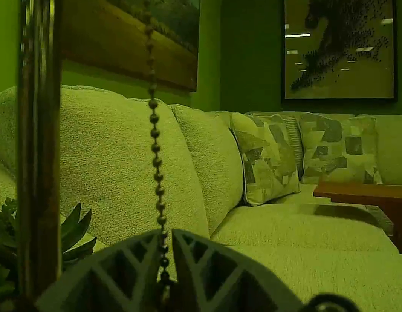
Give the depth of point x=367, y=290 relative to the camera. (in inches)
The z-distance from the camera to point x=367, y=290 is 30.1 inches.
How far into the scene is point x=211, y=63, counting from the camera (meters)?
In camera coordinates, point x=211, y=63 has a depth of 2.567 meters.
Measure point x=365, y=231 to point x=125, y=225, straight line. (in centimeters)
The segment joining point x=365, y=231 and point x=125, y=225 has a length of 93.4 centimeters.
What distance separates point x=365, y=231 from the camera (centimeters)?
The distance between the lens and point x=365, y=231 is 127.1 centimeters.
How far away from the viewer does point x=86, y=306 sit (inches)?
The z-distance from the camera to point x=86, y=306 is 3.5 inches.
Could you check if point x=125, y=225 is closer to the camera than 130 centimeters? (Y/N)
Y
